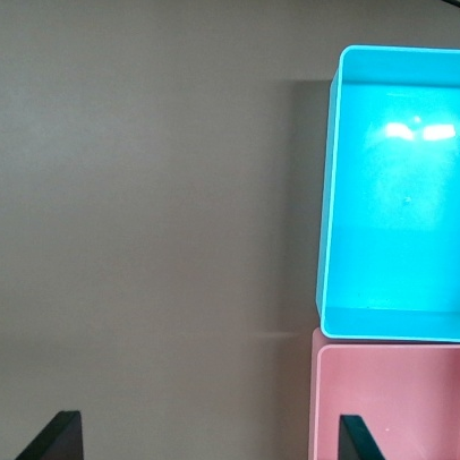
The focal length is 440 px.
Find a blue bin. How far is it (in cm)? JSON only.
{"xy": [440, 150], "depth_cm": 57.5}
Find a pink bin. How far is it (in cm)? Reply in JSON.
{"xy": [435, 403], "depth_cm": 62.8}
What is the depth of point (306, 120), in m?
0.57
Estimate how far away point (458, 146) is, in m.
0.57
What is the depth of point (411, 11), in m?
0.55
